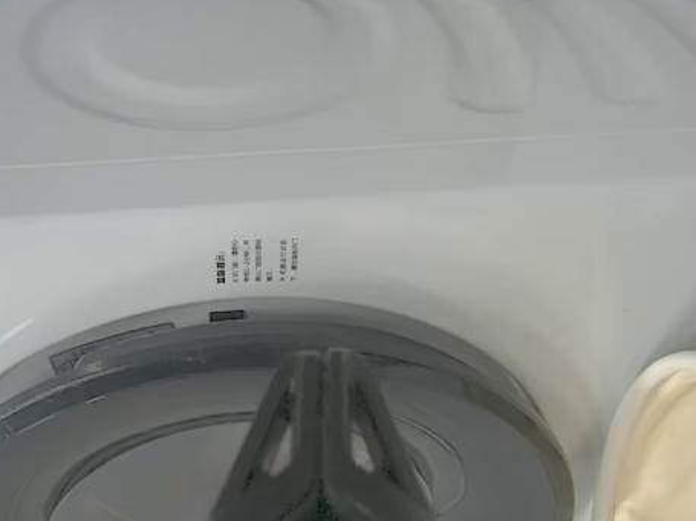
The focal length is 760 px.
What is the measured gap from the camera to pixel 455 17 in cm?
62.1

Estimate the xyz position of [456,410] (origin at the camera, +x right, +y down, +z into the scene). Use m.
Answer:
(0.067, 0.093, 0.469)

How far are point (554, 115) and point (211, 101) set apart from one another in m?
0.22

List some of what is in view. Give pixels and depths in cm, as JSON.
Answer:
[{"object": "door", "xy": [8, 482], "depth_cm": 47.1}]

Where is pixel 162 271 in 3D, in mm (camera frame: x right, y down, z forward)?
(-103, 6, 417)

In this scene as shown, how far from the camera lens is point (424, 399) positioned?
457 mm

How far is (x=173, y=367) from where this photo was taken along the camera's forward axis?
413mm

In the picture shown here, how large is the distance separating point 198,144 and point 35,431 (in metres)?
0.19

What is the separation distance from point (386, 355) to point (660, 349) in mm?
224

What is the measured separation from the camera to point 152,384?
0.42 meters

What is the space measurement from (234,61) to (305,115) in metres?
0.09

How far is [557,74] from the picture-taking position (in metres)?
0.54

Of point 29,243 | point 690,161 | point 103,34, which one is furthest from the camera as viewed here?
point 103,34

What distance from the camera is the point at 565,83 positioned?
530mm

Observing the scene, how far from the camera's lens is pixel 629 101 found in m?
0.52

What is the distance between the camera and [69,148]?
433 mm

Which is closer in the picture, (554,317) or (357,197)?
(357,197)
